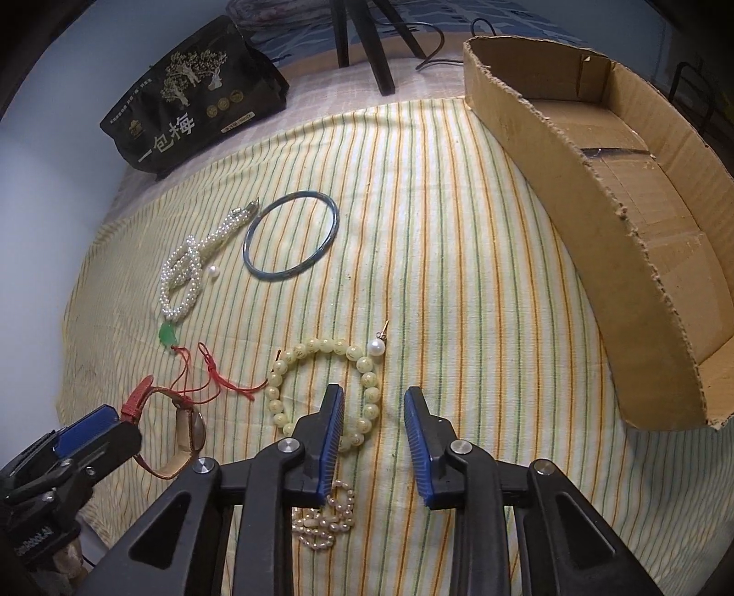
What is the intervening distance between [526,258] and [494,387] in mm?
68

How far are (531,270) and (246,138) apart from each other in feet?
1.005

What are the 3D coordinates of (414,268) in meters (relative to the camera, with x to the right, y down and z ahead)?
(0.023, -0.026, 0.144)

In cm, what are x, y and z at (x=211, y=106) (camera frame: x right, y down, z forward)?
(-18.5, -24.8, 22.0)

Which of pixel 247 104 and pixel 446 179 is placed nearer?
pixel 446 179

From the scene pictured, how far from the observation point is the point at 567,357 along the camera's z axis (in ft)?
0.362

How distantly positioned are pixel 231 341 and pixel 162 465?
124 millimetres

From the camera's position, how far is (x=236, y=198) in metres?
0.206

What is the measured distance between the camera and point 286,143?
0.212 metres

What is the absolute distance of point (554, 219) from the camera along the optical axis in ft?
0.405

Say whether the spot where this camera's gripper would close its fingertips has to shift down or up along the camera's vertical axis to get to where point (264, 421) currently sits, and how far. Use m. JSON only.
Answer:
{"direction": "down", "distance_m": 0.020}

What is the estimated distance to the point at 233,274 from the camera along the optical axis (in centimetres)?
17.8

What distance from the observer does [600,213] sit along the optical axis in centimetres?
7.2

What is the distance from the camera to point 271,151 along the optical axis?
0.700 ft

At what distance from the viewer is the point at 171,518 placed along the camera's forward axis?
0.146 feet

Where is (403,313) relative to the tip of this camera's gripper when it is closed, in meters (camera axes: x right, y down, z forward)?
(0.016, -0.039, 0.010)

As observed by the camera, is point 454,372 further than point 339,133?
No

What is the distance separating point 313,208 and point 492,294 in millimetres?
125

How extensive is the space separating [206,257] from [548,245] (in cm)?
23.5

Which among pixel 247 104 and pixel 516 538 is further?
pixel 247 104

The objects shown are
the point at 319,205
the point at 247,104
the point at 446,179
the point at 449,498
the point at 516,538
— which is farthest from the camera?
the point at 247,104

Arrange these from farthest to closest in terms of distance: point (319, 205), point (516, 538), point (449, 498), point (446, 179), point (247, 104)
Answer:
point (247, 104), point (319, 205), point (446, 179), point (516, 538), point (449, 498)

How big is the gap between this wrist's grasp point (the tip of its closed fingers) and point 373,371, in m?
0.013

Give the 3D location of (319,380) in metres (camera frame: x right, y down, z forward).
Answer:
(-0.025, 0.031, 0.140)

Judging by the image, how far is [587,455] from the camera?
3.67 inches

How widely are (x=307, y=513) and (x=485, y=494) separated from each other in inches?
4.05

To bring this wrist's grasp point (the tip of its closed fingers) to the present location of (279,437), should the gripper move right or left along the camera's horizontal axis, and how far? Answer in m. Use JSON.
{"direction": "left", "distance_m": 0.049}
